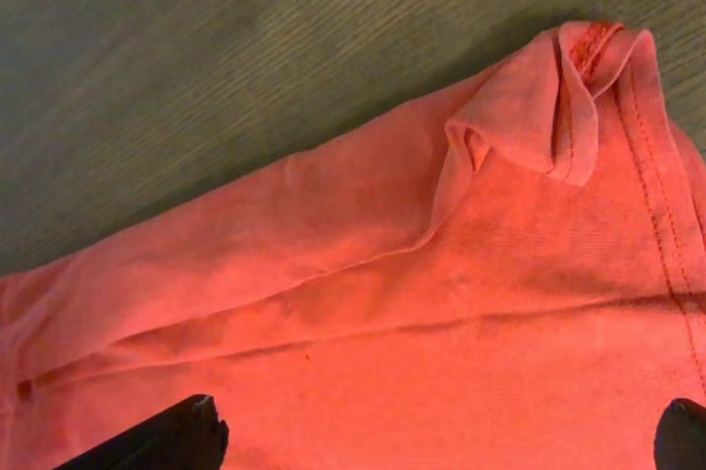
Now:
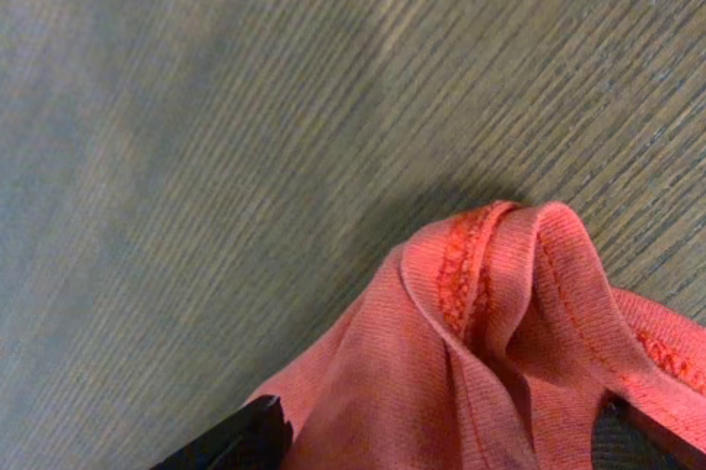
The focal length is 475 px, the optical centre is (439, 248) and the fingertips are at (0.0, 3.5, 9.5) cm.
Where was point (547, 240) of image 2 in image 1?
[634, 53]
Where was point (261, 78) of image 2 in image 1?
out of view
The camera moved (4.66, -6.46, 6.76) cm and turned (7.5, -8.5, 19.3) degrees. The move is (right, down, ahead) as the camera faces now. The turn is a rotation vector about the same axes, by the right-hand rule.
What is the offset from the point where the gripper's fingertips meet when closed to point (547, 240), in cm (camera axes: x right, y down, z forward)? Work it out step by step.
Match in image 1: (634, 53)
Lens distortion: small
With the camera's turn undone = (634, 53) rotated by (-7.5, 8.5, -19.3) degrees = (639, 47)
Parallax in y = 47 − 240 = -193 px
Pixels from centre = 47 − 248 = -201 px
Depth = (focal length × move down − pixels from centre × move ahead) / parallax = (475 × (-6.46) − (-201) × 6.76) / (-193) = (-3068.5 − (-1358.76)) / (-193) = -1709.74 / (-193) = 8.9 cm
Right of the camera = (x − centre x) × depth / focal length = (547 − 439) × 8.9 / 475 = 2.0 cm
Down from the camera = (y − centre y) × depth / focal length = (240 − 248) × 8.9 / 475 = -0.1 cm
From the fingertips = (right, down, depth) − fingertips = (2.0, -0.1, 8.9) − (0.0, 3.5, 9.5) = (2.0, -3.6, -0.6) cm
If I closed now, would that point be between the fingertips? no
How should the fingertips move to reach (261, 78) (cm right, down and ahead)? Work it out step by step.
Match in image 1: out of view, so can't triangulate
Depth by eye ≈ 12.6 cm
Right of the camera = (x − centre x) × depth / focal length = (261 − 439) × 12.6 / 475 = -4.7 cm
Down from the camera = (y − centre y) × depth / focal length = (78 − 248) × 12.6 / 475 = -4.5 cm
From the fingertips = (right, down, depth) − fingertips = (-4.7, -4.5, 12.6) − (0.0, 3.5, 9.5) = (-4.7, -8.0, 3.1) cm
If I closed now, would that point be between the fingertips? no
